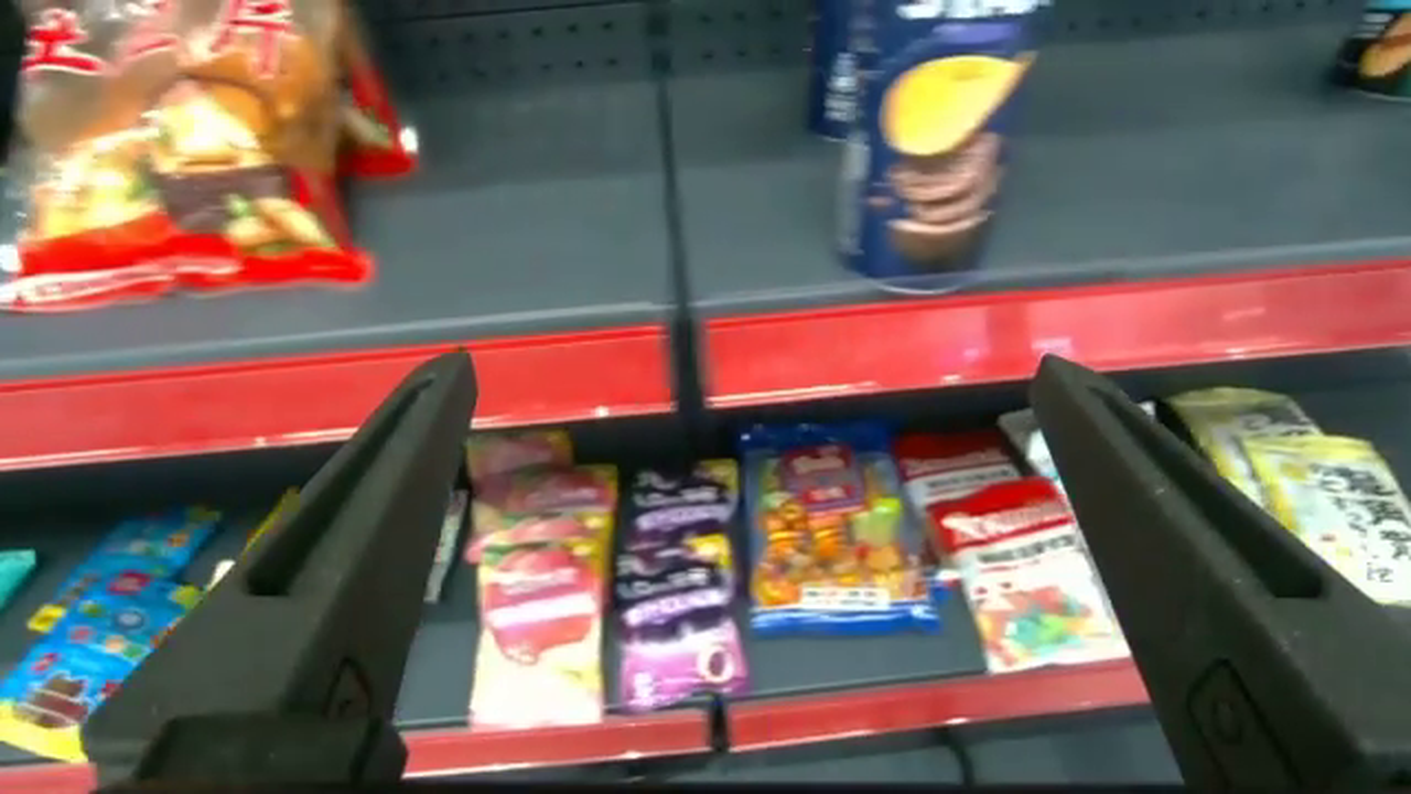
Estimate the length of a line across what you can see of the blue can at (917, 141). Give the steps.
Actual span ≈ 6.2 cm
Endpoints: (848, 136), (1007, 148)
Span in pixels = sqrt((1007 - 848)^2 + (148 - 136)^2) = 159 px
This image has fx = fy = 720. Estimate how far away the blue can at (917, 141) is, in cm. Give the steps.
Distance = focal length * actual span / span in pixels = 720 * 6.2 / 159 = 28.1 cm
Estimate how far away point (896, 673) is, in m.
0.627
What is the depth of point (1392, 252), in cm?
31.9
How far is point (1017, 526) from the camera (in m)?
0.679
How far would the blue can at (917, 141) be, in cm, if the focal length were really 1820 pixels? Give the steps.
Distance = focal length * actual span / span in pixels = 1820 * 6.2 / 159 = 71.0 cm
